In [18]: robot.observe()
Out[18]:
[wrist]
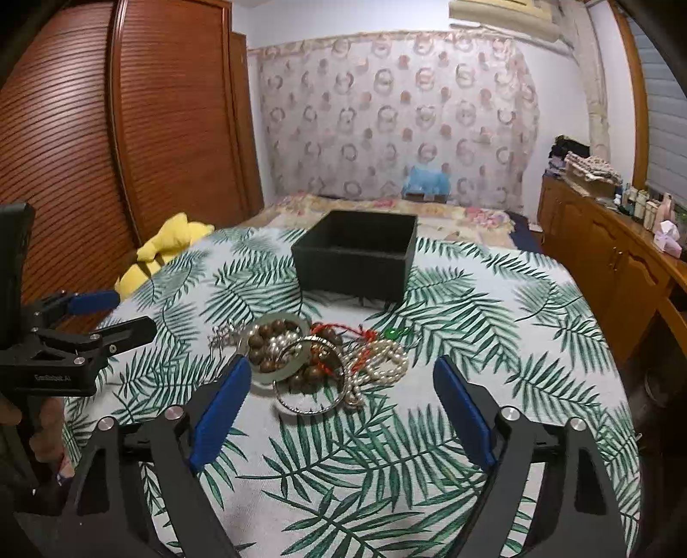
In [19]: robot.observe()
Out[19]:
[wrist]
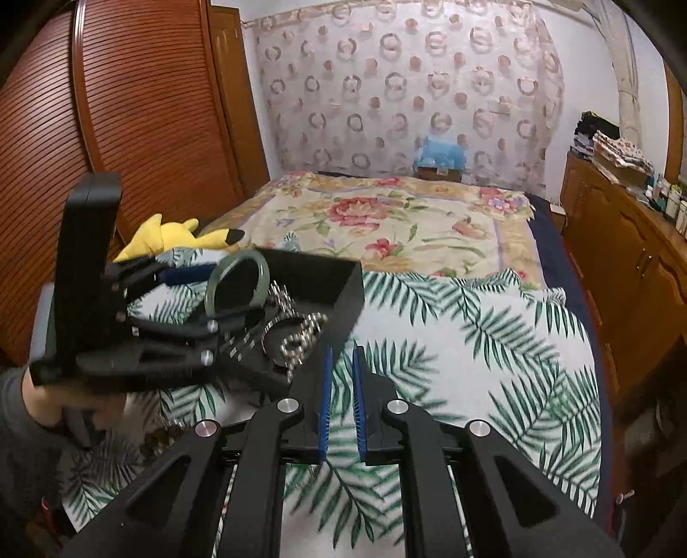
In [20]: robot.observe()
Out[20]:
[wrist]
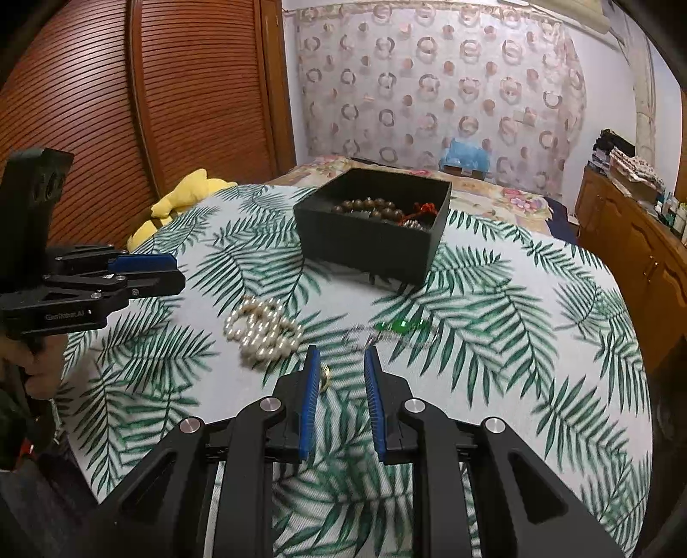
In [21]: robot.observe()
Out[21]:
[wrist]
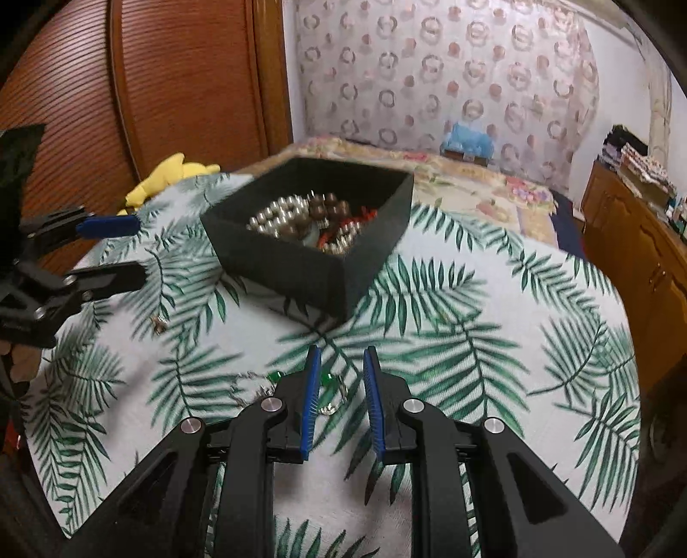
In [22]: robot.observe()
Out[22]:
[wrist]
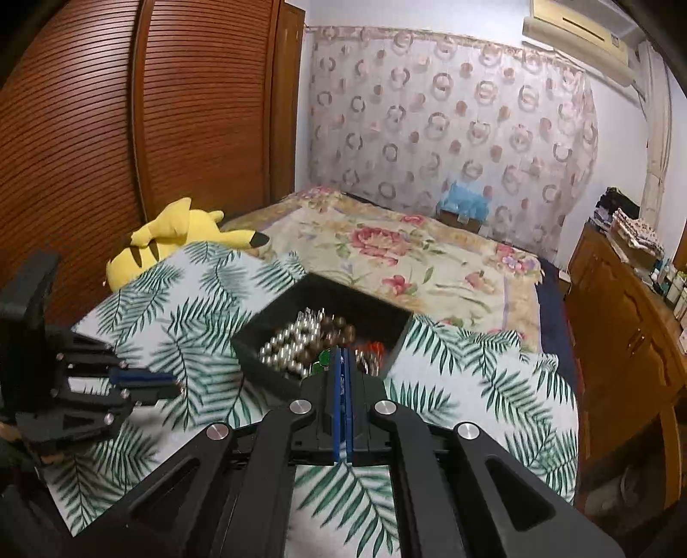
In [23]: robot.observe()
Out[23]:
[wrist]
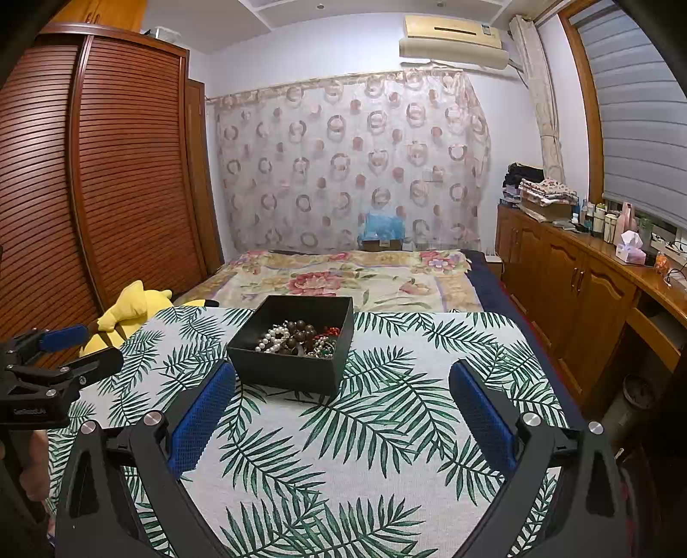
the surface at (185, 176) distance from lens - 116.2cm.
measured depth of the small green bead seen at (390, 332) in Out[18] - 25.2cm.
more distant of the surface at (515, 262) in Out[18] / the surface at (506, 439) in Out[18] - The surface at (515, 262) in Out[18].
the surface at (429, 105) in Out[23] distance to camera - 161.4cm.
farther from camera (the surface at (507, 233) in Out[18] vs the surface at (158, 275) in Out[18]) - The surface at (507, 233) in Out[18].
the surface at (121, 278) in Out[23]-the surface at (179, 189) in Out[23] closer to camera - The surface at (121, 278) in Out[23].
